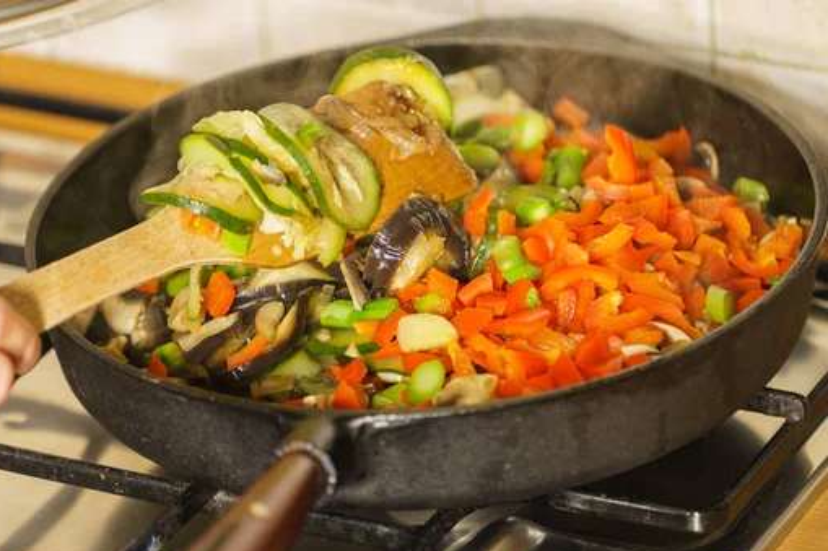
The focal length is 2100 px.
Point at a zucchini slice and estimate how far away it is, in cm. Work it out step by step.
Pixel: (327, 164)
Edge pixels: (275, 104), (373, 220)
Size in the image = sqrt((373 - 275)^2 + (220 - 104)^2) = 152 px
Physical size: about 5.3 cm
Depth = focal length * physical size / size in the image = 2100 * 5.3 / 152 = 73.2 cm
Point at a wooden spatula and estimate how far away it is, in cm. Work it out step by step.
Pixel: (197, 249)
Edge pixels: (8, 301), (464, 164)
Size in the image = sqrt((464 - 8)^2 + (301 - 164)^2) = 476 px
Physical size: about 15.9 cm
Depth = focal length * physical size / size in the image = 2100 * 15.9 / 476 = 70.1 cm
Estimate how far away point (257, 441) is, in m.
0.637
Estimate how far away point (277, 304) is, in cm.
74.1
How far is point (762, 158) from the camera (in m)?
0.795
